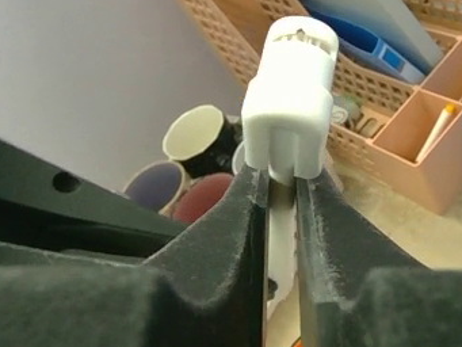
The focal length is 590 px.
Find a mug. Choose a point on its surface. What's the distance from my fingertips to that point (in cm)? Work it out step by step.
Where the fingertips would meet: at (283, 165), depth ≈ 15.0 cm
Mug: at (201, 140), depth ≈ 69.3 cm
Forward = object depth − fingertip depth = 69.3 − 15.0 = 54.3 cm
Right of the fingertips ≈ -10.3 cm
Down from the fingertips ≈ 2.5 cm
Distance = √(forward² + right² + down²) = √(54.3² + (-10.3)² + 2.5²) = 55.3 cm
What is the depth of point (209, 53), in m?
0.82
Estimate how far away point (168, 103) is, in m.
0.81
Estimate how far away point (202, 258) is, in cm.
8.1
